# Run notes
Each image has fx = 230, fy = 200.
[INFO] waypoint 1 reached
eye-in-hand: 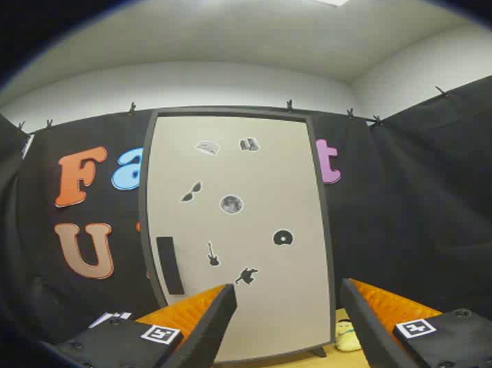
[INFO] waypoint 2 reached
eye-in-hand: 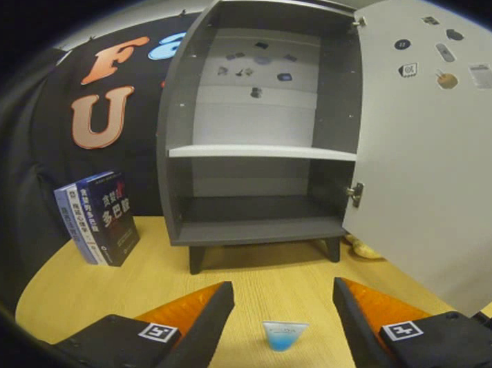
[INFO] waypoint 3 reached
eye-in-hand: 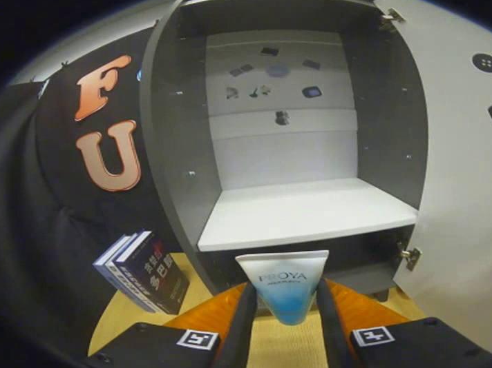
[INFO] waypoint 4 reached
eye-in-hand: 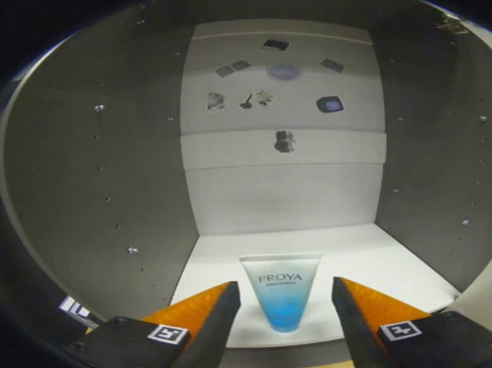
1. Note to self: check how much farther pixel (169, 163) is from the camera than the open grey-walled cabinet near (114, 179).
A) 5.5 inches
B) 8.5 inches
A) 5.5 inches
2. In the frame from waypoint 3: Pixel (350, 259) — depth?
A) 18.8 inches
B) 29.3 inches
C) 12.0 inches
A) 18.8 inches
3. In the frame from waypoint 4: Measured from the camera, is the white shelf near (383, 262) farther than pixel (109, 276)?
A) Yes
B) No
A) Yes
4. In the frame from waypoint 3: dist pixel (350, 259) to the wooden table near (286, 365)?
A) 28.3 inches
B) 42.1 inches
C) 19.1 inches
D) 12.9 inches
D) 12.9 inches
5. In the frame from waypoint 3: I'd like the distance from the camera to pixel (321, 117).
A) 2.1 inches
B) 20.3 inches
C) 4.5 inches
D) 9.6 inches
B) 20.3 inches
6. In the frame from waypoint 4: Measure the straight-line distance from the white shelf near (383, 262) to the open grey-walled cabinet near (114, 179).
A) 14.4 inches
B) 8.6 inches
A) 14.4 inches
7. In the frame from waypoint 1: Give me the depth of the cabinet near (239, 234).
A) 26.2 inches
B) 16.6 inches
B) 16.6 inches
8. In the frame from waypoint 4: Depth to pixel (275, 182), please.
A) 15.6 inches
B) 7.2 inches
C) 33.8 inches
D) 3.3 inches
A) 15.6 inches
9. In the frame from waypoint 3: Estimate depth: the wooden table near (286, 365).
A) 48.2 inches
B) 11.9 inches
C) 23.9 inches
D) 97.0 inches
B) 11.9 inches
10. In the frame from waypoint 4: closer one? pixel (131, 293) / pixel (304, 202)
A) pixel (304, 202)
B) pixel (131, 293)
B) pixel (131, 293)
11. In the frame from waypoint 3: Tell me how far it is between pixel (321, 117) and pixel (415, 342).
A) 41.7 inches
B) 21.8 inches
B) 21.8 inches
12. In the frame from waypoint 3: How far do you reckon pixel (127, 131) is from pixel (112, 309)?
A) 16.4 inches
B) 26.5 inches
B) 26.5 inches
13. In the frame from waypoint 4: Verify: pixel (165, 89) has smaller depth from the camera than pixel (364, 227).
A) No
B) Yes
B) Yes
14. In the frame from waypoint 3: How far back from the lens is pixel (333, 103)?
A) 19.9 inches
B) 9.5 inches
A) 19.9 inches
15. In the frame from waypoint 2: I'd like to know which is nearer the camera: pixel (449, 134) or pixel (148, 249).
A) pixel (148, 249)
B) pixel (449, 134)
B) pixel (449, 134)
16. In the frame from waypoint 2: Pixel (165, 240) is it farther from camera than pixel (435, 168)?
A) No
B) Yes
B) Yes
